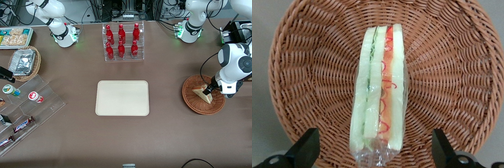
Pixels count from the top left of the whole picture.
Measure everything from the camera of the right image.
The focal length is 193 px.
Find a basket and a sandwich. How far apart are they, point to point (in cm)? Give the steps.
Basket: pixel (454, 47), depth ≈ 26.4 cm
Sandwich: pixel (379, 97), depth ≈ 18.7 cm
Difference across the image ≈ 11.3 cm
Depth difference = 26.4 − 18.7 = 7.7 cm
Straight-line distance = √(difference across the image² + depth difference²) = √(11.3² + 7.7²) = 13.7 cm
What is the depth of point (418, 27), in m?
0.26
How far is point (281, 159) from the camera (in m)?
0.11
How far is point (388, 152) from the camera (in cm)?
17.3
